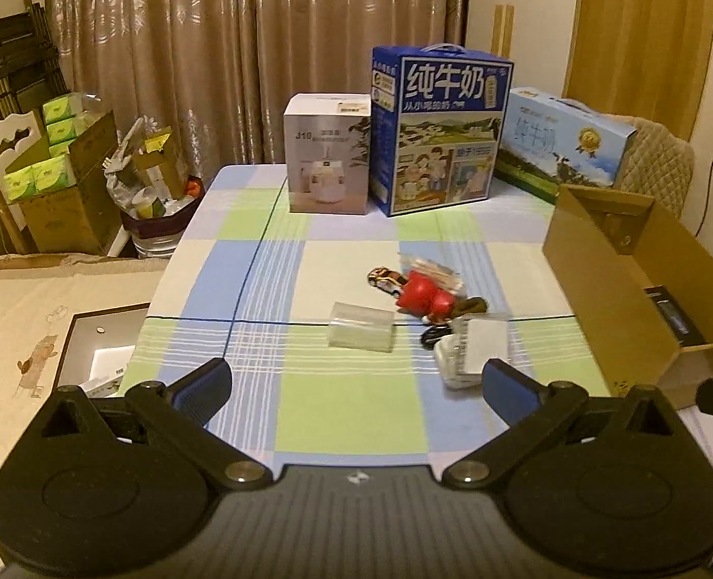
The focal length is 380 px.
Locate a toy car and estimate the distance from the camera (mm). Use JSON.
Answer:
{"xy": [387, 279], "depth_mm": 506}

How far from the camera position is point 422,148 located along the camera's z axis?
0.58 meters

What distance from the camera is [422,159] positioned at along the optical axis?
0.60 meters

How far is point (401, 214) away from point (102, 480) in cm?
63.9

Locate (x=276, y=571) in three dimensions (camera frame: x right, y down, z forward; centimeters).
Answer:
(-1.1, 3.8, 4.0)

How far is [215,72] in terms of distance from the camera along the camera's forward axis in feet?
4.46

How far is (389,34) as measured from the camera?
126.4 cm

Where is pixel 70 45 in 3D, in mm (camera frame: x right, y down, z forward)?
(-1356, -1121, 1128)

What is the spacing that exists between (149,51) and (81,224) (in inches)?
33.64

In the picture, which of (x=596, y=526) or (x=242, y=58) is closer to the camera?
(x=596, y=526)

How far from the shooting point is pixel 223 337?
17.53 inches

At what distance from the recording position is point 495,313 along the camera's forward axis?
0.49 m

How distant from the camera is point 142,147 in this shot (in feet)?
3.31

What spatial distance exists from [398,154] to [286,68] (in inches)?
43.63

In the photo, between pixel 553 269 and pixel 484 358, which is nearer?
pixel 484 358

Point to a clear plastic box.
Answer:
(361, 333)

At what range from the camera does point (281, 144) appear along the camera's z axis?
1545mm

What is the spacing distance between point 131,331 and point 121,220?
57.4 cm

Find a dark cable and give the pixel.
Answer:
(436, 336)

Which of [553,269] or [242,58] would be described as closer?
[553,269]

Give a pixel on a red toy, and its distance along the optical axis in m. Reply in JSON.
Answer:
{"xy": [426, 295], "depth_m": 0.465}

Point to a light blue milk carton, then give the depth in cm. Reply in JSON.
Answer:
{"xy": [567, 138], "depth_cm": 61.6}

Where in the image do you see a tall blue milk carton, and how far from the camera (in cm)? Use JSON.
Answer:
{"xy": [439, 129], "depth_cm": 56.8}
